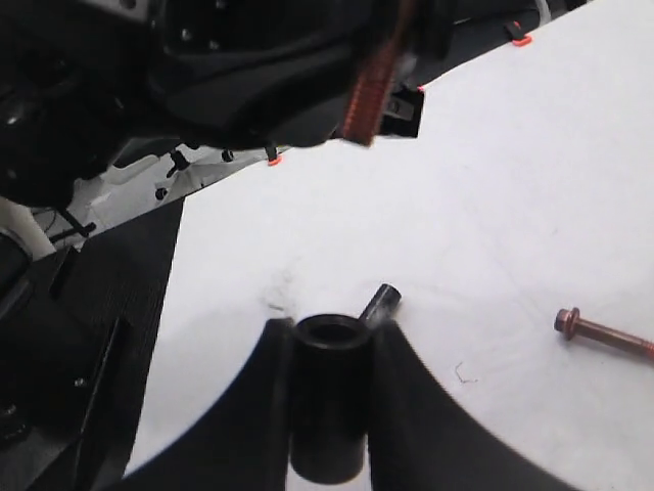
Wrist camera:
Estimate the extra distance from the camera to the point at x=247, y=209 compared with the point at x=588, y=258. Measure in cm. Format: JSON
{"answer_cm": 23.8}
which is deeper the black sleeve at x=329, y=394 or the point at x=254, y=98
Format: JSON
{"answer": "point at x=254, y=98"}
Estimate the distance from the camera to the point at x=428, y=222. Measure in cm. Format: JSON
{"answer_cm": 43.8}
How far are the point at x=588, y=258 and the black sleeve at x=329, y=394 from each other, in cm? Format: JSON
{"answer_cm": 29.9}
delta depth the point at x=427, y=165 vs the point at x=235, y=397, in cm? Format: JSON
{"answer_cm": 41.9}
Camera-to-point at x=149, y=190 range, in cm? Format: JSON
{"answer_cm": 243.9}
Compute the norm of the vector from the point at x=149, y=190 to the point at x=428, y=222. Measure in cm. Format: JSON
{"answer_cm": 222.7}
